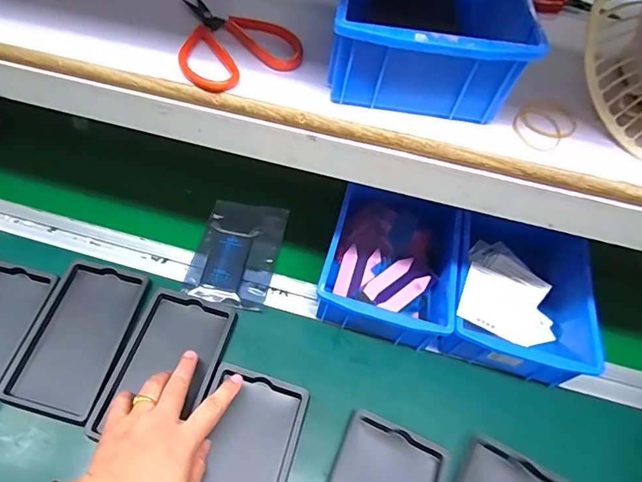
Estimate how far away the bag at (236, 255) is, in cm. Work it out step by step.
Endpoints: (249, 205), (221, 304)
Physical size ≈ 12.4 cm
Size in the image = √((249 - 221)² + (304 - 205)²) = 103 px
Focal length ≈ 450 px
Distance = focal length × physical size / size in the image = 450 × 12.4 / 103 = 54.2 cm
